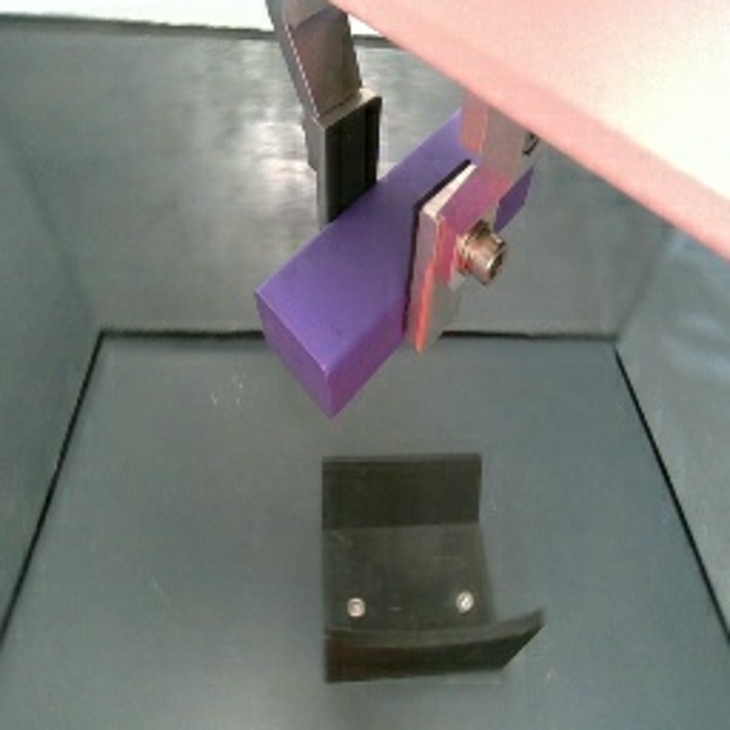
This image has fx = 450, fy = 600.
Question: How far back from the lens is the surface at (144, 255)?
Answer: About 40.2 centimetres from the camera.

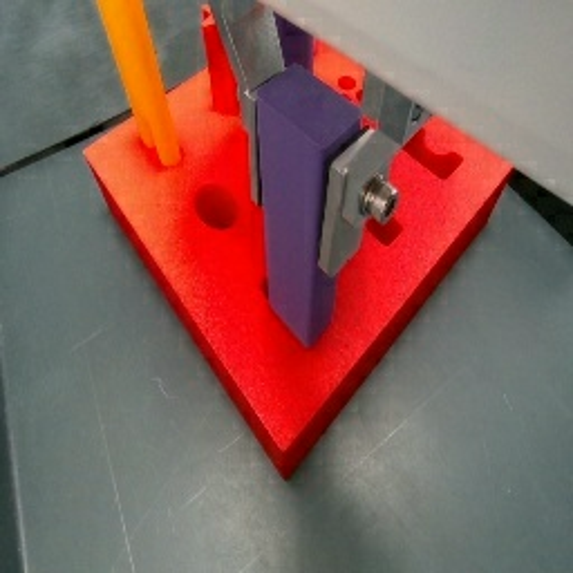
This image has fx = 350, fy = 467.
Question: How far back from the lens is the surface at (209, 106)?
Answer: About 28.5 centimetres from the camera.

